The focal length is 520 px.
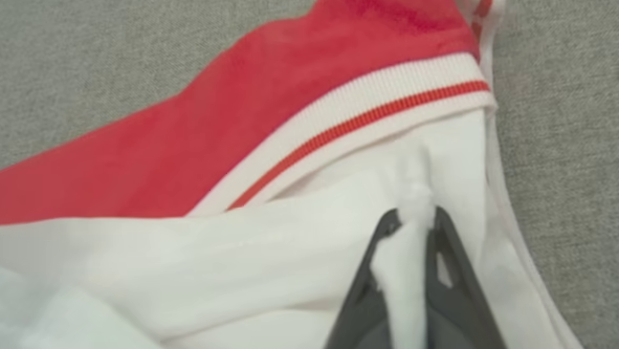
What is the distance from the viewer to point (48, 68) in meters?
0.248

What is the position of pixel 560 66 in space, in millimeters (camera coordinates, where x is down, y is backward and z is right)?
(-32, -144, 74)

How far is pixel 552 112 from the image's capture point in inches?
5.46

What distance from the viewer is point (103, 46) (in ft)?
0.783

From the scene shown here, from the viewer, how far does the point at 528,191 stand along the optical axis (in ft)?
0.434

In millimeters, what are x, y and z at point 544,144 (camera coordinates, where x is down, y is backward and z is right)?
(-8, -136, 65)

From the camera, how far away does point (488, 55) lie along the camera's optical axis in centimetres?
15.3

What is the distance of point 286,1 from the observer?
204 millimetres

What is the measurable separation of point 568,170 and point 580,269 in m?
0.027

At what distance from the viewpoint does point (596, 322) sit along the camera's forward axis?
11.3 cm

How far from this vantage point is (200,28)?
21.6 centimetres

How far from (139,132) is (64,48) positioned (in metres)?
0.087

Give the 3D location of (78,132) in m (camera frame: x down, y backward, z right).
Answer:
(-0.016, -0.217, -0.090)

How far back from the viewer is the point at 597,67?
13.9 cm
